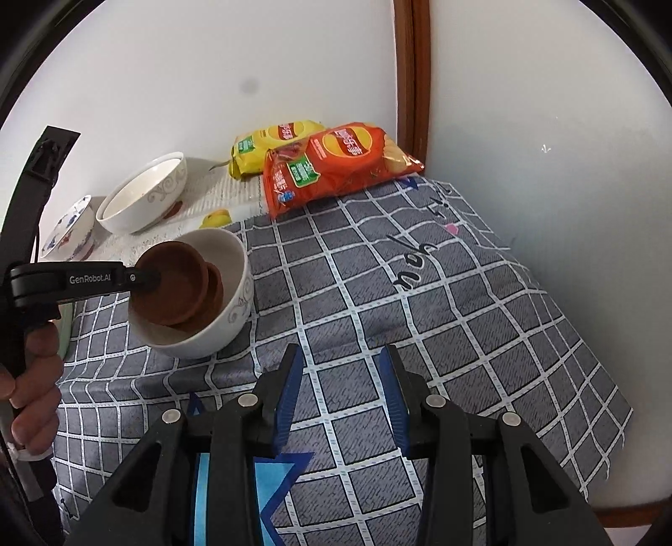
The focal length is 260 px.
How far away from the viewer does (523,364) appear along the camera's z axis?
0.164 meters

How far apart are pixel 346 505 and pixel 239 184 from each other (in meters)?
0.434

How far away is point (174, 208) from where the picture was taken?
361 millimetres

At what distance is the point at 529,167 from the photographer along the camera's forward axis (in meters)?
0.259

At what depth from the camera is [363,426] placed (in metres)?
0.160

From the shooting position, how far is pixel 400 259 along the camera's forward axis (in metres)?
0.230

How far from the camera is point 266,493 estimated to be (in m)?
0.132

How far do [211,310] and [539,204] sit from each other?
1.342 ft

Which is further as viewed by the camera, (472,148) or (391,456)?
(472,148)

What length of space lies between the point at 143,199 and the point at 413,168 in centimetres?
38.3

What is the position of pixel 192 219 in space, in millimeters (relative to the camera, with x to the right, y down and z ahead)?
(-215, -96, 320)

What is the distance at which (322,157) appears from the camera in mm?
289

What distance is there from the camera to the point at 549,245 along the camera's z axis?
27.1cm

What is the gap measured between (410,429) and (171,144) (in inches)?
22.68

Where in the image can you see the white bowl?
(229, 319)

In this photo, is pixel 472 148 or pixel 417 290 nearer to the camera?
pixel 417 290

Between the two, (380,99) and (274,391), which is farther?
(380,99)

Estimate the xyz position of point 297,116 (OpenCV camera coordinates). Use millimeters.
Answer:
(-87, -338, 428)
